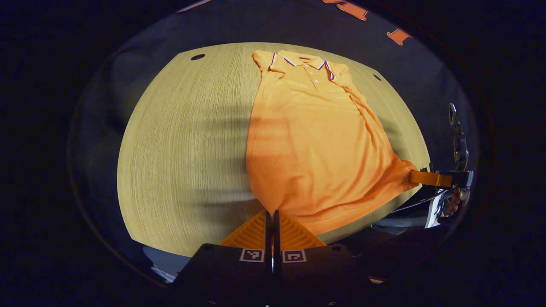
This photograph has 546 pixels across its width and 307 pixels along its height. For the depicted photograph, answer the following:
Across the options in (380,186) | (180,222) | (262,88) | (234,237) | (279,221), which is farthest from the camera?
(262,88)

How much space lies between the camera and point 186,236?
0.157 m

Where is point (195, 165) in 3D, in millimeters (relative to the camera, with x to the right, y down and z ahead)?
(-130, 18, 201)

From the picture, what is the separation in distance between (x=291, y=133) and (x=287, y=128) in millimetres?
14

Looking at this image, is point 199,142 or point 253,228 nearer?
point 253,228

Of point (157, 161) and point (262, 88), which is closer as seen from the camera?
point (157, 161)

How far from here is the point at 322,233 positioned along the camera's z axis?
0.181 metres

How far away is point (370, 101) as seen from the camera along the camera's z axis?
0.326m

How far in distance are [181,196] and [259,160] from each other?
0.500 feet

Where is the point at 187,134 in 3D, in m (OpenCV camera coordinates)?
(-0.160, -0.045, 0.217)

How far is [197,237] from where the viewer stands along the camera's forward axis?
0.525 ft

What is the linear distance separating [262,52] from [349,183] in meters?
0.486

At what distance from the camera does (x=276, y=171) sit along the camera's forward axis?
0.677 ft

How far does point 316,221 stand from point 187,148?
256 mm

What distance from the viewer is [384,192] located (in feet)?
0.666

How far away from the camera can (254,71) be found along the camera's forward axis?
0.301 meters

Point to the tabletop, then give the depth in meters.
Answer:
[187, 145], 0.211 meters

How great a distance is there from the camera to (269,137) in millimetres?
230
